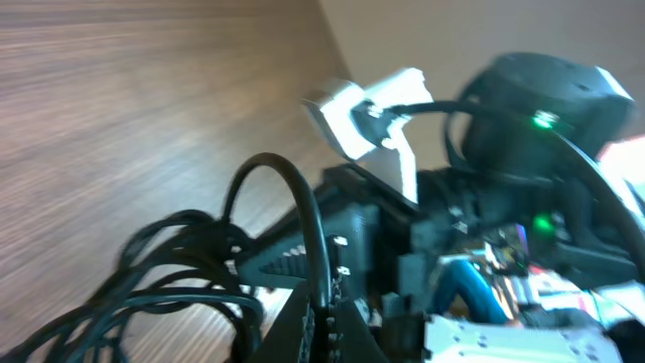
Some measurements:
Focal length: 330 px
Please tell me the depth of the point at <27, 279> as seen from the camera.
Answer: 241 millimeters
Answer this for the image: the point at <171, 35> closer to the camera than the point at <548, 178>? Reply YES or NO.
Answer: NO
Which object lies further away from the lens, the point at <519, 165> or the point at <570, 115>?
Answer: the point at <519, 165>
